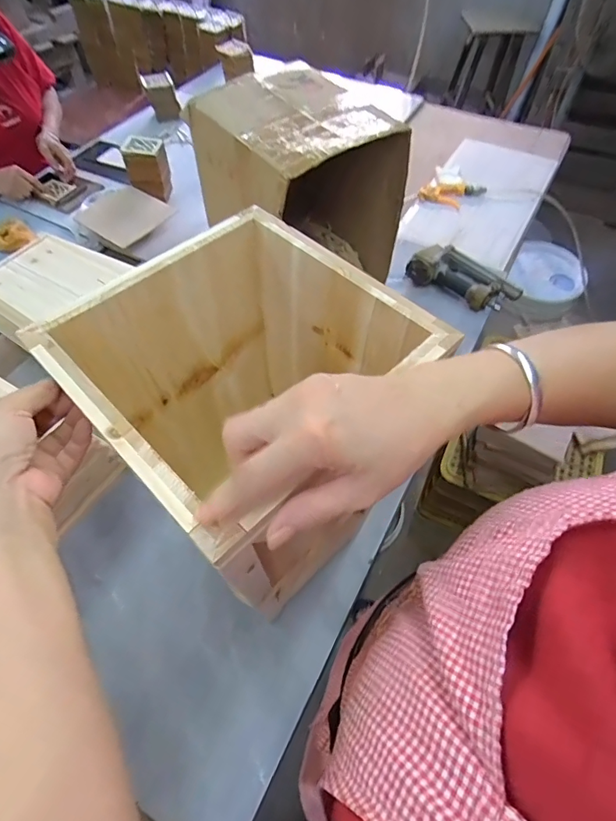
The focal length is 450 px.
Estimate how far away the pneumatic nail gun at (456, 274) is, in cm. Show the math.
Endpoints: (413, 254), (518, 299)
True size ~ 26.6 cm
Apparent size = sqrt((518 - 413)**2 + (299 - 254)**2) = 114 px
Distance = focal length * true size / apparent size = 450 * 26.6 / 114 = 105.0 cm
